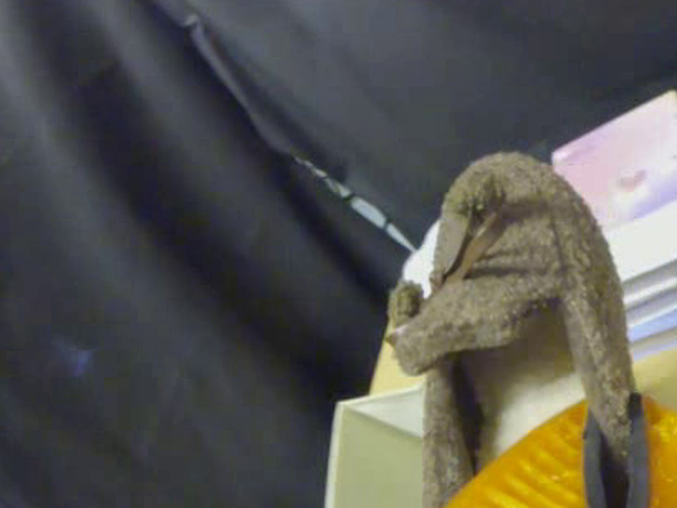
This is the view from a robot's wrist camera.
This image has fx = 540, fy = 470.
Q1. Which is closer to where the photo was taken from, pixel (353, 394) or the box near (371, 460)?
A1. the box near (371, 460)

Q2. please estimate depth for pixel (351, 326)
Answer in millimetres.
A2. around 977mm

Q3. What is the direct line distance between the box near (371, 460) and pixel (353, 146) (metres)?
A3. around 0.668m

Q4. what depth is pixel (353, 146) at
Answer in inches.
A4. around 37.5in

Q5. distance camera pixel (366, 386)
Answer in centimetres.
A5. around 94.8cm

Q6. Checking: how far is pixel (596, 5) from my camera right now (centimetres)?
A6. around 59.8cm

